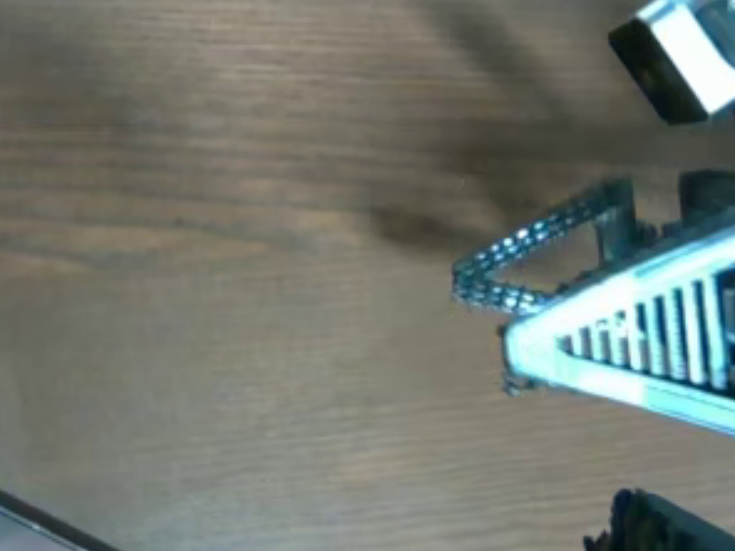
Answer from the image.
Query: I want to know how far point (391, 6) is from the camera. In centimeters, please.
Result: 44.6
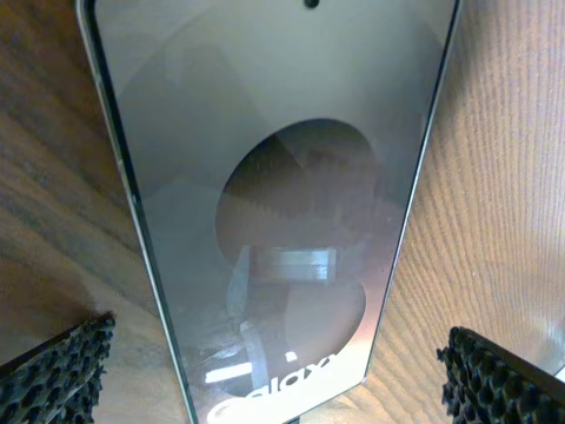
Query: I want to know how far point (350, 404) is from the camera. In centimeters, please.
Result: 21.1
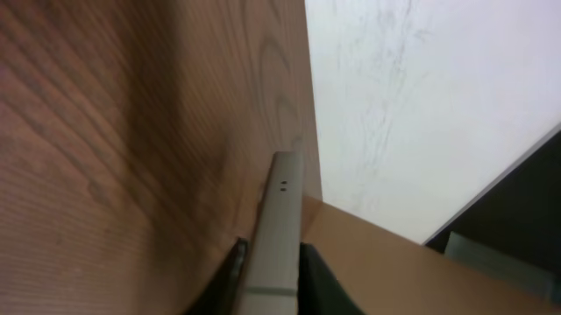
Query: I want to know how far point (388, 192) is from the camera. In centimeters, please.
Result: 75.4
